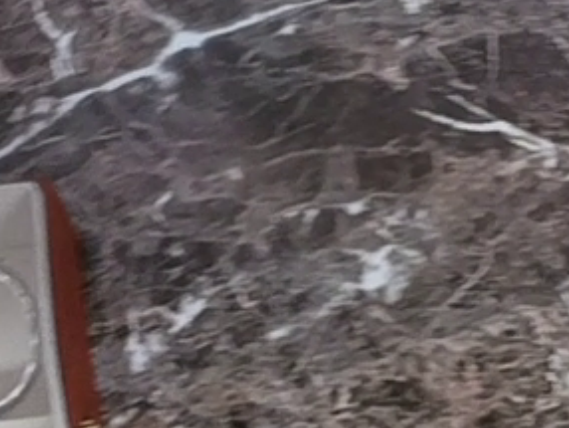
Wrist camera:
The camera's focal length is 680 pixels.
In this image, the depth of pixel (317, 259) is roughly 0.318 m.
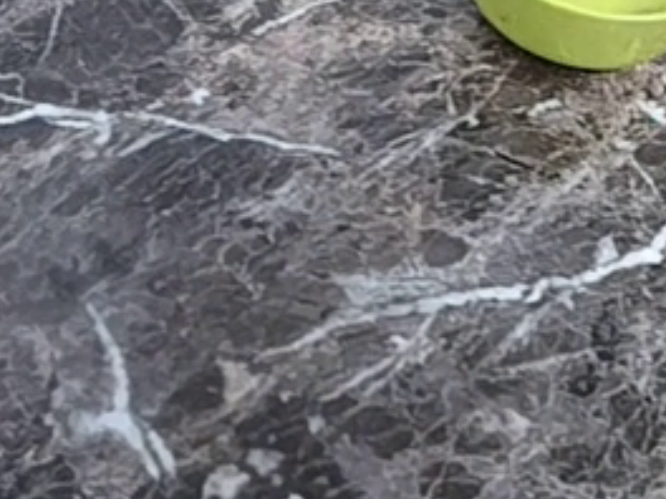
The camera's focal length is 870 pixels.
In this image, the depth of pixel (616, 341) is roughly 0.282 m.
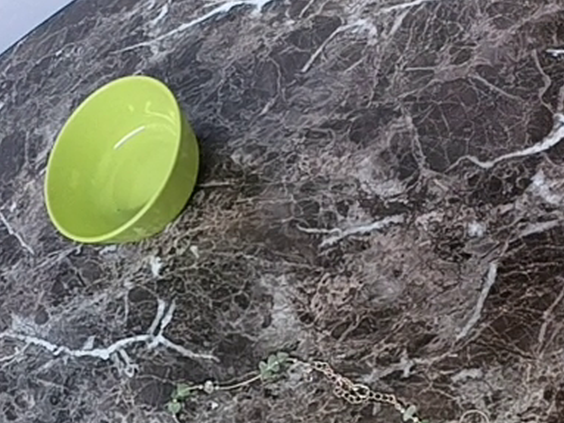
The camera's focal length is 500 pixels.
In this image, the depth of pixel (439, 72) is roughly 0.284 m.
